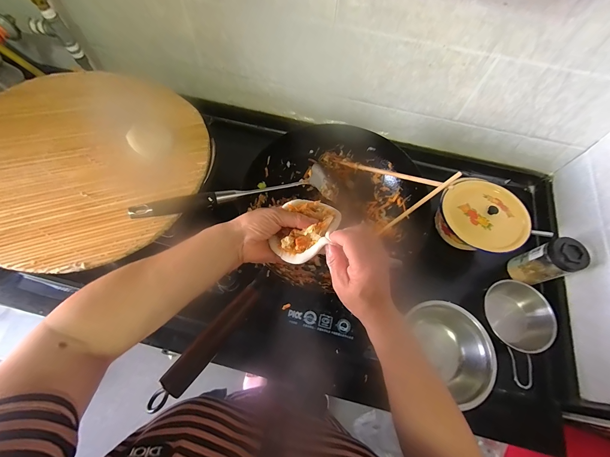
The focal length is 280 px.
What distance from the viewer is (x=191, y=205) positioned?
0.42 metres

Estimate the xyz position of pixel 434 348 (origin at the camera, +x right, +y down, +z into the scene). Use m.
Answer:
(0.256, 0.238, 0.550)

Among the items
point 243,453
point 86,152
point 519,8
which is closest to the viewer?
point 243,453

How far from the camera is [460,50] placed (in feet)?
1.62

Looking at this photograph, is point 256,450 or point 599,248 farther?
point 599,248

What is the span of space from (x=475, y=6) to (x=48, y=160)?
743mm

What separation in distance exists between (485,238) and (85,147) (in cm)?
77.2

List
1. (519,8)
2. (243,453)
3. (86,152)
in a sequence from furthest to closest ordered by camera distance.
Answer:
(86,152) > (519,8) > (243,453)

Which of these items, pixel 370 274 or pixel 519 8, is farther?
pixel 519 8

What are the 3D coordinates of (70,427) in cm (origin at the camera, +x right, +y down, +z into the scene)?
(-17.7, 15.0, 20.9)

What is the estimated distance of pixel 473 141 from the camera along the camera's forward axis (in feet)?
2.13

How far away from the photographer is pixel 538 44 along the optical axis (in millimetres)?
456

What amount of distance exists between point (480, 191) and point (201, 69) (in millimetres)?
678

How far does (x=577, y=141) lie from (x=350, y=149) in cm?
48.5

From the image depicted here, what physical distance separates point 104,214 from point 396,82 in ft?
1.97

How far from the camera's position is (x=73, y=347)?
0.25 m

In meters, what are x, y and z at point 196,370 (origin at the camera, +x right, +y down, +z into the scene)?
(-0.131, 0.171, 0.335)

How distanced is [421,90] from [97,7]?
701mm

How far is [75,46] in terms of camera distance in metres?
0.61

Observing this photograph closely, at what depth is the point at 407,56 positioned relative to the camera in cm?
52.3

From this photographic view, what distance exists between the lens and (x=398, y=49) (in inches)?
20.25

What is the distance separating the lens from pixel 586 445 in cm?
58.3

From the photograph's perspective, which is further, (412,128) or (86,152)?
(412,128)
